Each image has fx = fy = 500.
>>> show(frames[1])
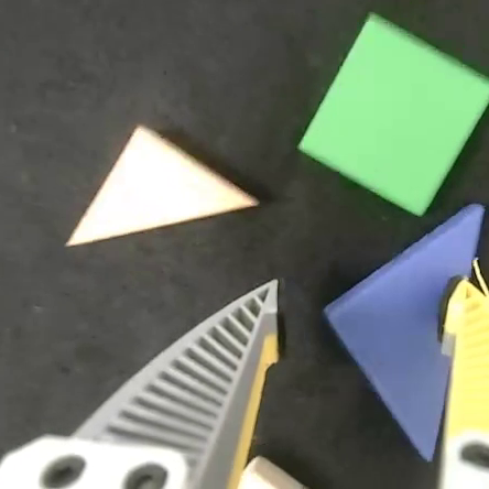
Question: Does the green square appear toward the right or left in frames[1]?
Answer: right

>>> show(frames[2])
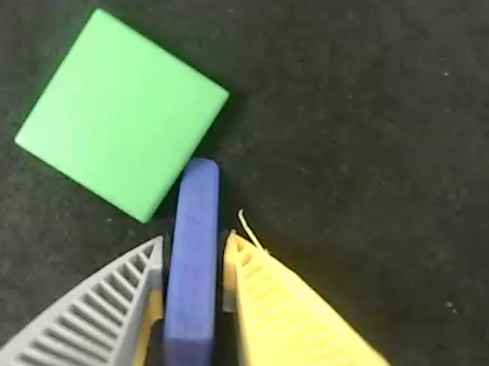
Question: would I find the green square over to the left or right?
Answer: left

